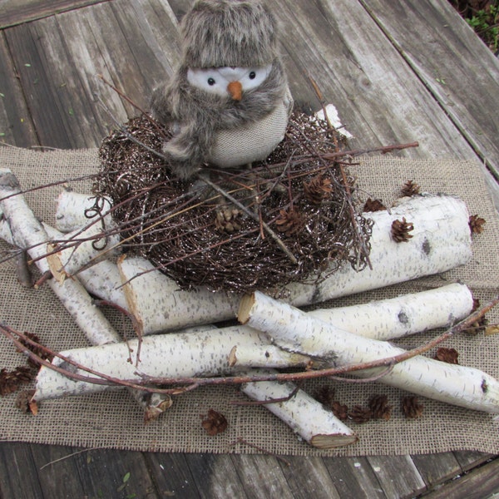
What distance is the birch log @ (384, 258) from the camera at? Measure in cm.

70.2

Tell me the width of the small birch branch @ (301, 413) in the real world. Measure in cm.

3.4

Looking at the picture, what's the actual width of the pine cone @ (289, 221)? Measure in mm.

24

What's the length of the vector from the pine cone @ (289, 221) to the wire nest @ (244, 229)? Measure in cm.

4.2

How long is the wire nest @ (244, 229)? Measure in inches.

9.3

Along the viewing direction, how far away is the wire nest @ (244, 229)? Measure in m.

0.600

